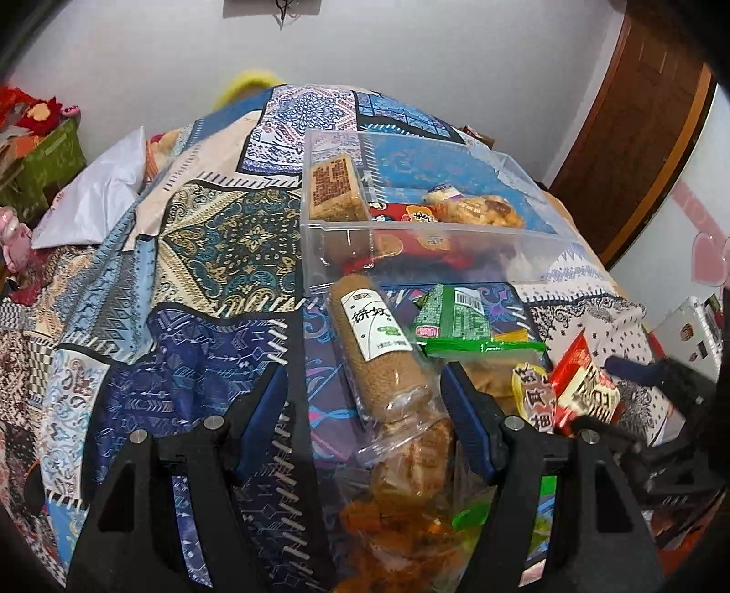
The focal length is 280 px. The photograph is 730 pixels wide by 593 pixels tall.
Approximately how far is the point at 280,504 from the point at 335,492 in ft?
0.113

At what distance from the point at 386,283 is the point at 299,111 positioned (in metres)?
0.352

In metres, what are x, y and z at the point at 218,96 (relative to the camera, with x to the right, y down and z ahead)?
(-0.665, -0.897, 0.903)

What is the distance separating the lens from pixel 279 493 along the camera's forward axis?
128mm

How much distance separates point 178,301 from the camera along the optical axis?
186 mm

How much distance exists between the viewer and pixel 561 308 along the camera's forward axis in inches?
9.40

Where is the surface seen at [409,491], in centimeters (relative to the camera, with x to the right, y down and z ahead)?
(2.0, 9.2, 10.7)

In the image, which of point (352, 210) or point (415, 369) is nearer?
point (415, 369)

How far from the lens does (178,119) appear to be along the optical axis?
907 millimetres

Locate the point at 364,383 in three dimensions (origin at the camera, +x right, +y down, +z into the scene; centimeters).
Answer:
(0.0, 4.2, 12.8)

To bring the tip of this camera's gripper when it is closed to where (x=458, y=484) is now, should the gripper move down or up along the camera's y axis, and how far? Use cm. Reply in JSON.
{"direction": "down", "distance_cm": 5.5}

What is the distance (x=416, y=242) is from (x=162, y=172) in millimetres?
473

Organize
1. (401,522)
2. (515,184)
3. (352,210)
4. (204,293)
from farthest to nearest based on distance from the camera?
(515,184) → (204,293) → (352,210) → (401,522)

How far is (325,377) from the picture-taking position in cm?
17.6

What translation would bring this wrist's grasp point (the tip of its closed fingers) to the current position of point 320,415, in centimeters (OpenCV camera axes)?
(-2.7, 3.9, 2.7)

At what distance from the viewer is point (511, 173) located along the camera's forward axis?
300 mm

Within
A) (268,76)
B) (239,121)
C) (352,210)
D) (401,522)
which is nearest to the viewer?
(401,522)

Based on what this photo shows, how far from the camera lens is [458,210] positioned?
0.234 m

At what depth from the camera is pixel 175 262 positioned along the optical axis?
21.1 cm

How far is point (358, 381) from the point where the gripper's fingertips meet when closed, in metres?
0.008

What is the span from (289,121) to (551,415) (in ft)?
1.526

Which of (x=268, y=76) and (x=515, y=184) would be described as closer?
(x=515, y=184)

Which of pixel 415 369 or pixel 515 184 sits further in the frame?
pixel 515 184

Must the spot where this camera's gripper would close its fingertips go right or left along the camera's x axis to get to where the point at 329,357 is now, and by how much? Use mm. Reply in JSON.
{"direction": "left", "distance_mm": 24}

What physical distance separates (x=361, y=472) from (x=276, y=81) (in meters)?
1.385

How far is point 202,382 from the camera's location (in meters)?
0.160

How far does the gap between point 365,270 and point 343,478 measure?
0.145m
